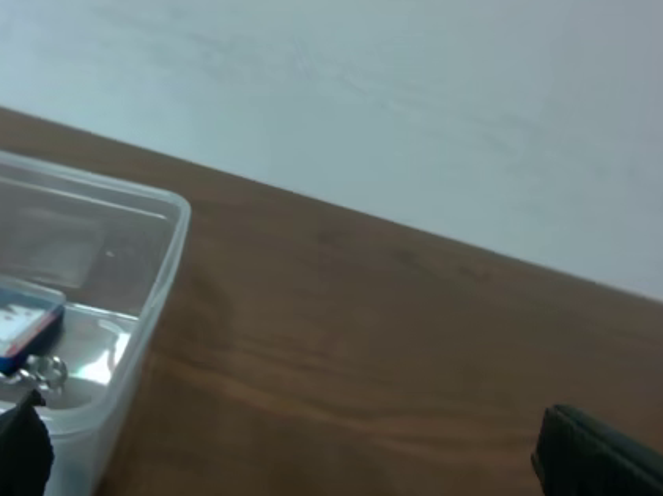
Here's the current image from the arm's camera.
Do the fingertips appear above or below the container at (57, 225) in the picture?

below

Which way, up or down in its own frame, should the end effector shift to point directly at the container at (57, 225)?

down

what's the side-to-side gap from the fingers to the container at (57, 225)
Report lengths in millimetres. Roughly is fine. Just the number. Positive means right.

-153

